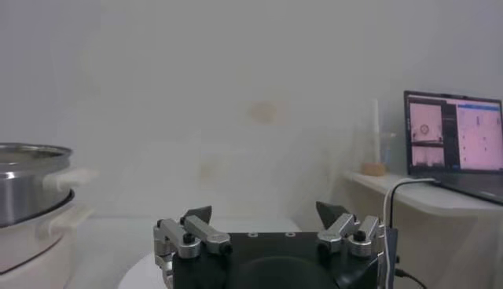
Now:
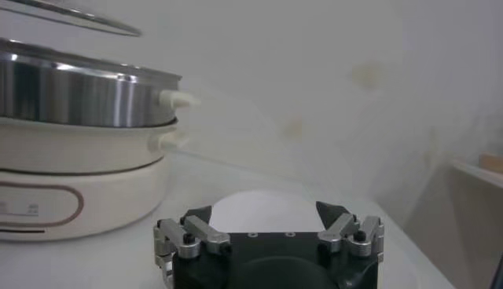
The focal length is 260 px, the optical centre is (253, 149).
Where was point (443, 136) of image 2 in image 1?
[333, 153]
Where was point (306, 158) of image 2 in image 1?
[223, 195]
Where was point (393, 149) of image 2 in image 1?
[297, 172]
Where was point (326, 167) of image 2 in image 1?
[243, 199]
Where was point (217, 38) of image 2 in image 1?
[115, 97]
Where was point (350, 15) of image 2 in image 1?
[237, 64]
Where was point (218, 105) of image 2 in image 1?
[128, 161]
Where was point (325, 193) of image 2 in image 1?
[246, 225]
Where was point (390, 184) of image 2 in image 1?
[301, 203]
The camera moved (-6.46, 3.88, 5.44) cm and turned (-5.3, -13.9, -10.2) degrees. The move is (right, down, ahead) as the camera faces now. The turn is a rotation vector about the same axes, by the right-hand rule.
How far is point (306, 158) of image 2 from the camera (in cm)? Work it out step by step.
In image 1: (223, 195)
Lens distortion: small
Without the rotation = (223, 195) rotated by (5.3, 13.9, 10.2) degrees = (281, 170)
Shift in x = 281 - 306 = -25 px
Pixels from centre = 281 - 253 = 28 px
Depth = (focal length * move right - pixels from centre * move ahead) / shift = (260 * (-6.46) - 28 * 5.44) / (-25) = (-1679.6 - 152.32) / (-25) = -1831.92 / (-25) = 73.3 cm
